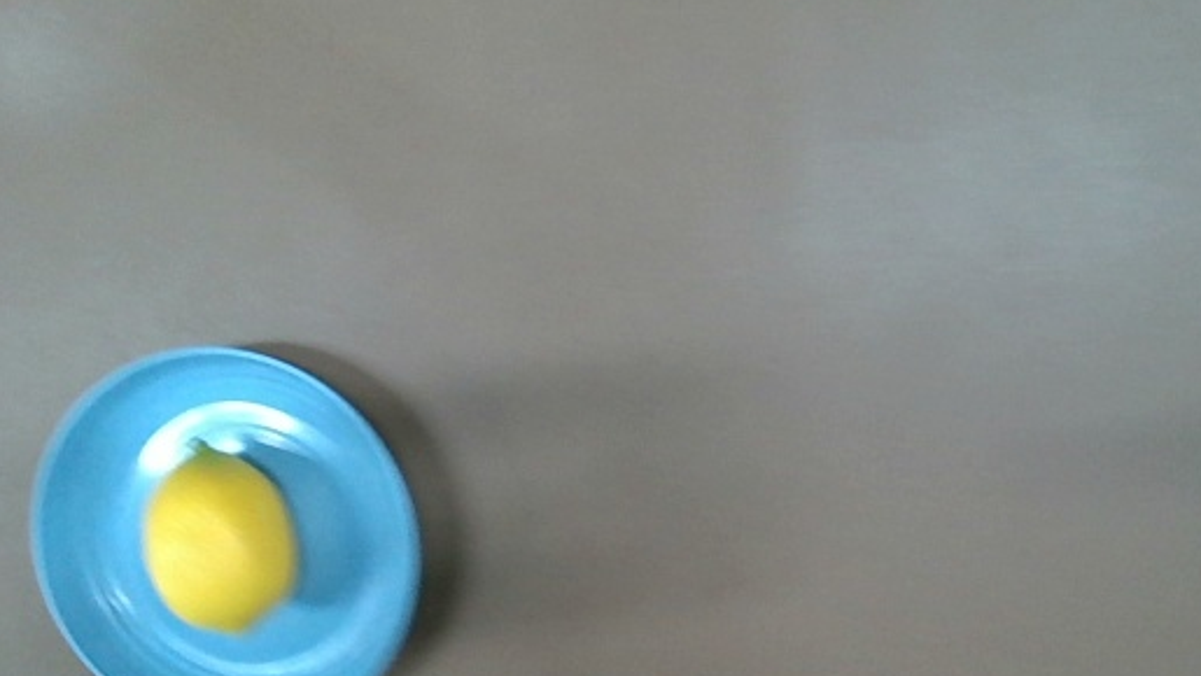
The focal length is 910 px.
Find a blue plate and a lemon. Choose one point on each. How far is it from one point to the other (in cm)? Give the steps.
Blue plate: pixel (350, 644), depth: about 44.2 cm
Lemon: pixel (220, 541), depth: about 38.7 cm
Difference in the image plane: about 6.9 cm
Depth difference = 44.2 - 38.7 = 5.5 cm
Total distance = sqrt(difference in the image plane^2 + depth difference^2) = sqrt(6.9^2 + 5.5^2) = 8.8 cm
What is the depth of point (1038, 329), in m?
0.403
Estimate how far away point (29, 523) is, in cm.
46.1
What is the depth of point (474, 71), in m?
0.412
